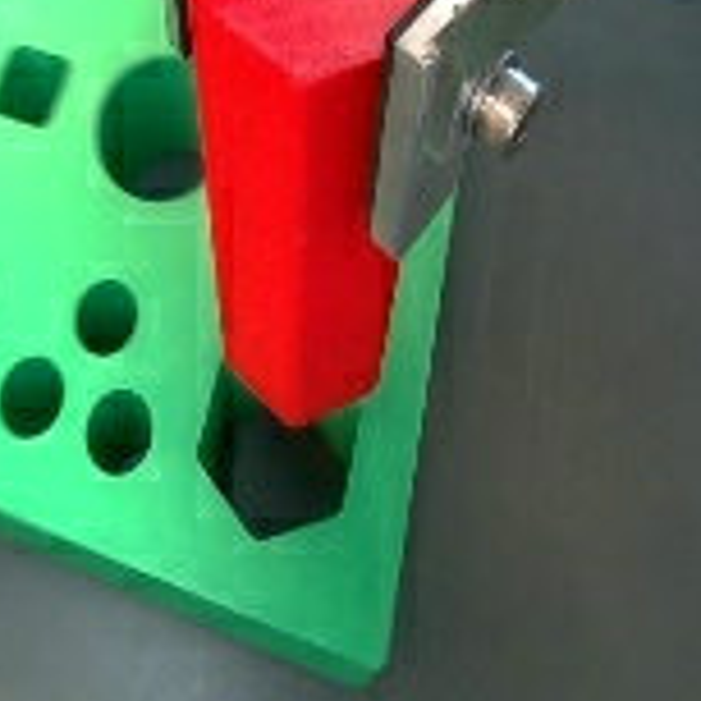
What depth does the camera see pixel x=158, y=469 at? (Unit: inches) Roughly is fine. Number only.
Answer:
9
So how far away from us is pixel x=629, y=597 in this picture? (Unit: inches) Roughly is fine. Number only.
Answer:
11
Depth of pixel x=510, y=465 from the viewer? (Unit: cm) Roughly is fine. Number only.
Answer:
29
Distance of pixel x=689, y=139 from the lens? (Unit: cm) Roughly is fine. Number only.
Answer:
35
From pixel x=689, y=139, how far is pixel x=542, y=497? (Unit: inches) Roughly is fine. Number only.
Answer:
6
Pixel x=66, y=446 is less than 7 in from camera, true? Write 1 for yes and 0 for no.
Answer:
0
